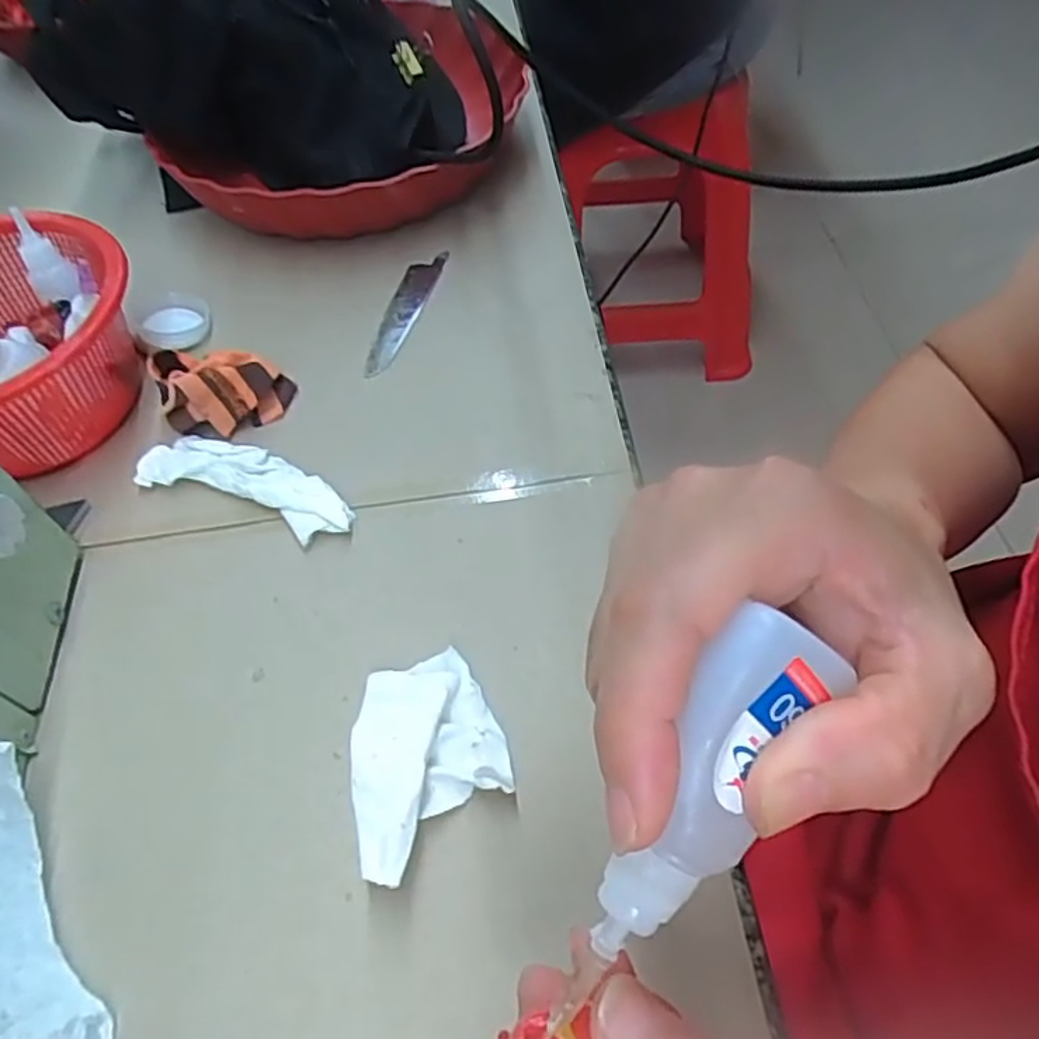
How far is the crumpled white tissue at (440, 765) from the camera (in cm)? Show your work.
Edges: (395, 670), (395, 888)
Actual size ~ 8.3 cm
Size in the image = 888 - 670 = 218 px
Focal length ~ 810 px
Distance from the camera = focal length * actual size / size in the image = 810 * 8.3 / 218 = 30.8 cm
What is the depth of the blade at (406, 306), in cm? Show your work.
Edges: (439, 253), (375, 376)
Actual size ~ 8.1 cm
Size in the image = sqrt((439 - 375)**2 + (376 - 253)**2) = 139 px
Distance from the camera = focal length * actual size / size in the image = 810 * 8.1 / 139 = 47.2 cm
